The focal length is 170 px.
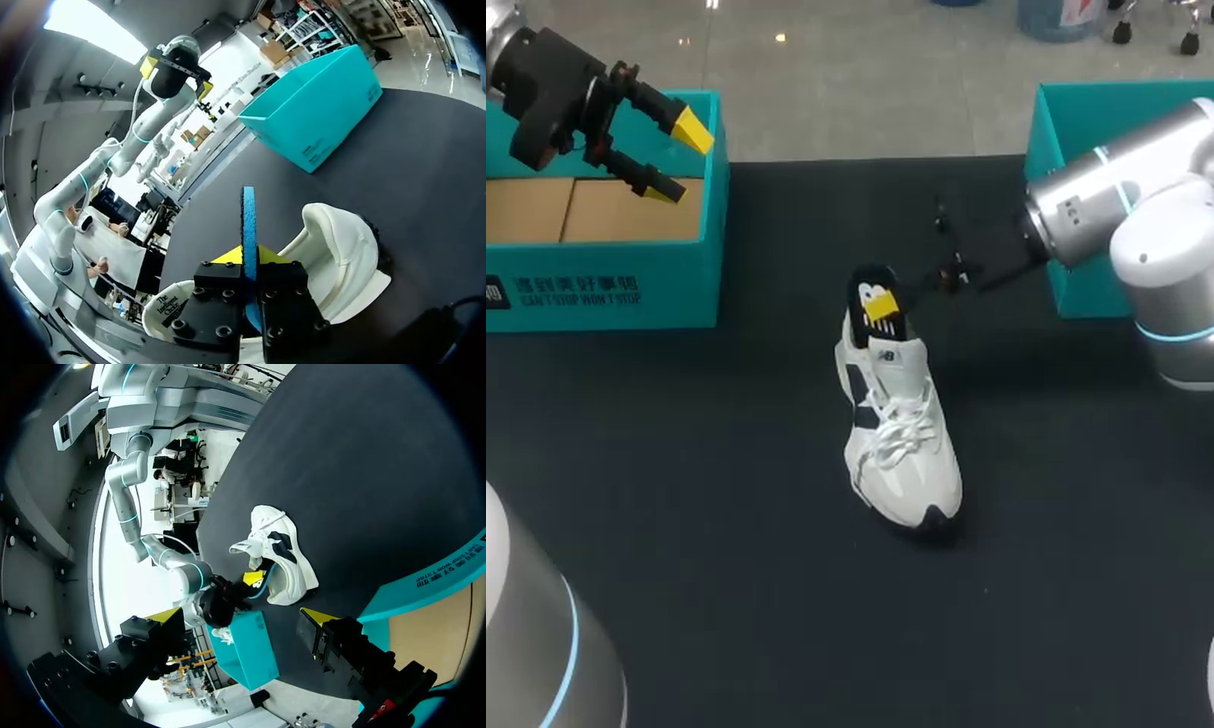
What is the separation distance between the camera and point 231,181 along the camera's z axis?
609mm

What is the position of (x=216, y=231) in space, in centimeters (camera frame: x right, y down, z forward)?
(-7.7, 14.0, 45.0)

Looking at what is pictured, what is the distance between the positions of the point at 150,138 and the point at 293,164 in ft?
1.604

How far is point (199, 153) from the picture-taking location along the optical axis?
218.1 centimetres

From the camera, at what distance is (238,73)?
388.0 cm

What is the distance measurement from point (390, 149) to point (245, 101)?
221.2cm

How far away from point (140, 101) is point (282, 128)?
507.9 cm

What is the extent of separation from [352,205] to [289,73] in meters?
0.559

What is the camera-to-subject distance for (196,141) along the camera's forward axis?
434.8 centimetres

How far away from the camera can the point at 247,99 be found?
7.028 ft

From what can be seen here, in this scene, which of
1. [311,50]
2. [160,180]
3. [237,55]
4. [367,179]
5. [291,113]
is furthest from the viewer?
[237,55]

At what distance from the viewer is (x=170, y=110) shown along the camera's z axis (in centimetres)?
45.8

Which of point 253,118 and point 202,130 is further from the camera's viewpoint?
point 202,130

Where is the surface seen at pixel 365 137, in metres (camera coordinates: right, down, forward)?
(0.227, -0.085, 0.241)

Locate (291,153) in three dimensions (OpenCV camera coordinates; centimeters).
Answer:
(9.0, -5.3, 29.5)

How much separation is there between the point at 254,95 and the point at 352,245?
4.590m

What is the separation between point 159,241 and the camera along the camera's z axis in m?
4.239

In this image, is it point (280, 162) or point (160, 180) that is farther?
point (160, 180)

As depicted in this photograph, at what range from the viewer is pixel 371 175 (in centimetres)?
19.4

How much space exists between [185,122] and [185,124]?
6.7cm

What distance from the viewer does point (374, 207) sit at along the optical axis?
0.164 metres

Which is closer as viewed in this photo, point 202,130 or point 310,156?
point 310,156

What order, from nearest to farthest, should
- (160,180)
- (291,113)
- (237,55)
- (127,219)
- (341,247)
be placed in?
(341,247)
(291,113)
(160,180)
(127,219)
(237,55)
